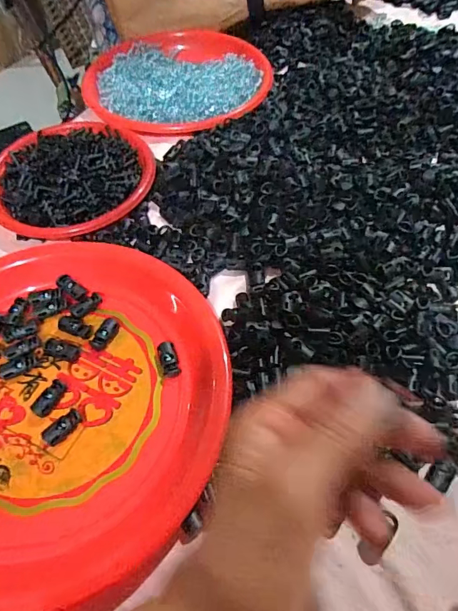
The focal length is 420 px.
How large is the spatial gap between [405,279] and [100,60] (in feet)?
1.536

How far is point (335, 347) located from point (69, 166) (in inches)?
11.65

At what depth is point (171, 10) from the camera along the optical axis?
1.858ft

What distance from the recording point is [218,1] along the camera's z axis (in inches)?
22.02

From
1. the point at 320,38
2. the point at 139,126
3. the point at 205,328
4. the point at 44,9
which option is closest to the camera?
the point at 205,328

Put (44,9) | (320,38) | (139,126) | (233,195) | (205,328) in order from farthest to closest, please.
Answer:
1. (44,9)
2. (320,38)
3. (139,126)
4. (233,195)
5. (205,328)

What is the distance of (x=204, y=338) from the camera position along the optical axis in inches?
12.35

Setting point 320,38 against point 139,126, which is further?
point 320,38

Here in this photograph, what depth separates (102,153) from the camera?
0.413m

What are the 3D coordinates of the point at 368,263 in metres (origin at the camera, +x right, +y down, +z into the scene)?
(0.115, -0.035, 0.346)

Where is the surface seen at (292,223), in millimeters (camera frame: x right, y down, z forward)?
(56, -72, 365)

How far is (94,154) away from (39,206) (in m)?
0.074

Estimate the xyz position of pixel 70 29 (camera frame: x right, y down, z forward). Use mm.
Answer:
(-308, -537, 810)

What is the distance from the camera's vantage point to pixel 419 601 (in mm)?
235

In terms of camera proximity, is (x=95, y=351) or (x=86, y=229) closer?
(x=95, y=351)

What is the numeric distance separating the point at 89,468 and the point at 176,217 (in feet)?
0.737

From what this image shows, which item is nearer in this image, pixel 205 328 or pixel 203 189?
pixel 205 328

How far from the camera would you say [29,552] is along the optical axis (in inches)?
9.62

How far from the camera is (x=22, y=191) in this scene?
0.397m

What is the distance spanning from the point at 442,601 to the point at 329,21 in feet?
2.056

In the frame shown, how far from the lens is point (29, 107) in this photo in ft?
5.158

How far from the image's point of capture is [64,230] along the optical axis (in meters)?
0.386

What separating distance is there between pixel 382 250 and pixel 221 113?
0.800ft
